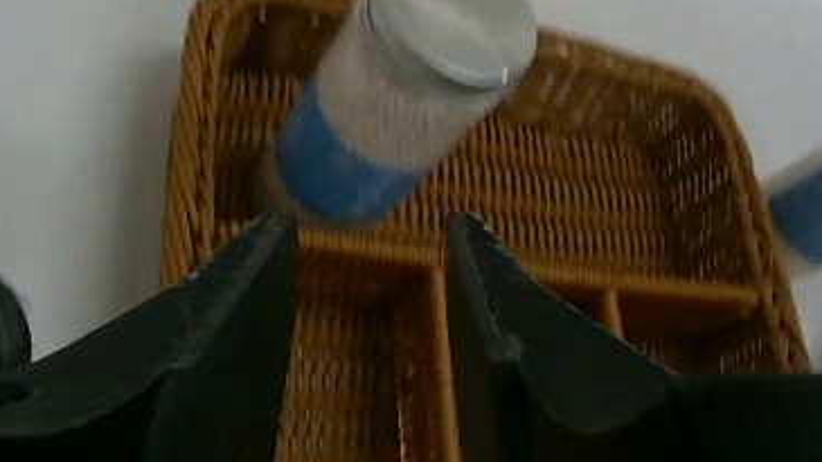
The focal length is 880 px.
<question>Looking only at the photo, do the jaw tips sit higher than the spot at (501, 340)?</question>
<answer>Yes.</answer>
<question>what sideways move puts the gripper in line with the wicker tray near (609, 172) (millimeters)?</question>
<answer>121 millimeters to the right, approximately.</answer>
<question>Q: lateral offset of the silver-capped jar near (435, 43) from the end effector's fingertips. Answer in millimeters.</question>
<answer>17 millimeters to the right, more or less.</answer>
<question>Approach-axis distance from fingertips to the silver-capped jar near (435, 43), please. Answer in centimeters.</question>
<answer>Roughly 11.2 centimeters.</answer>
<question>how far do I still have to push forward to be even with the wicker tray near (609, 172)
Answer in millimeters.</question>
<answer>That'd be 207 millimeters.</answer>
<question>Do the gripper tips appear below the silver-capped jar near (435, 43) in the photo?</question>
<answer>Yes.</answer>
